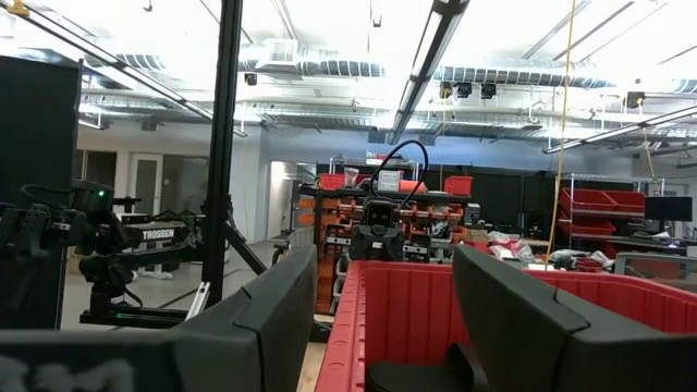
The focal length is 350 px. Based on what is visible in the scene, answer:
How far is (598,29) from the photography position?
3435 millimetres

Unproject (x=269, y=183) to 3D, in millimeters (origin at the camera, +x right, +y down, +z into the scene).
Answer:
(-1294, -233, 5681)

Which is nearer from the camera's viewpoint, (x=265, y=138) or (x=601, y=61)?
(x=601, y=61)

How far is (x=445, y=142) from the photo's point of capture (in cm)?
536.9

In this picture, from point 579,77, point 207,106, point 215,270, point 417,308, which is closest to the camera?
point 417,308

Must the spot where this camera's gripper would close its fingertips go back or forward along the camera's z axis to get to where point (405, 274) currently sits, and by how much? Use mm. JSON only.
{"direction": "forward", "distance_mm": 393}

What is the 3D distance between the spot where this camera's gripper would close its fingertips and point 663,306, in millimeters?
533

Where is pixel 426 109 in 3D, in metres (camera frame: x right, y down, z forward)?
(1.068, -1.237, 4.918)

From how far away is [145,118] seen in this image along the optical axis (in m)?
5.505

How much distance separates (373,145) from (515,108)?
6.925 feet

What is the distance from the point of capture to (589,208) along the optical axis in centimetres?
429.9

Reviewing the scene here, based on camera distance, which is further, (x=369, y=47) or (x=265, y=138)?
(x=265, y=138)

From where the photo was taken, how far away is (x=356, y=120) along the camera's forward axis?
17.422 feet

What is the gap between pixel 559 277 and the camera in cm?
52.4

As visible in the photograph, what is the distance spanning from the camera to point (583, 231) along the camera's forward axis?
4267mm

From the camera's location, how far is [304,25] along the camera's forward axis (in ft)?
12.788

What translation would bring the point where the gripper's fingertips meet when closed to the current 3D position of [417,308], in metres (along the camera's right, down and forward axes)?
(0.085, 0.138, 0.389)

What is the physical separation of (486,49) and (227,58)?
154.86 inches

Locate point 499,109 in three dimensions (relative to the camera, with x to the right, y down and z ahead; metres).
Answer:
(2.050, -1.215, 4.814)

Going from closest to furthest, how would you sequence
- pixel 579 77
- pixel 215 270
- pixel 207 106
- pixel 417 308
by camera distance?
pixel 417 308, pixel 215 270, pixel 579 77, pixel 207 106

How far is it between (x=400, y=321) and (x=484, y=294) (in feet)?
1.446

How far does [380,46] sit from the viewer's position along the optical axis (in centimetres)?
414.9

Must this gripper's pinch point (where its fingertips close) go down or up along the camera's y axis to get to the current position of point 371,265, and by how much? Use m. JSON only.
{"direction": "down", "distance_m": 0.078}

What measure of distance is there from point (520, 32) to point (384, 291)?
3978mm

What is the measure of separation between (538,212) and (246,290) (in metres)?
5.195

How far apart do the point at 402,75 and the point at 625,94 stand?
278.0cm

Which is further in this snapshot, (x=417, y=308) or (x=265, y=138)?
(x=265, y=138)
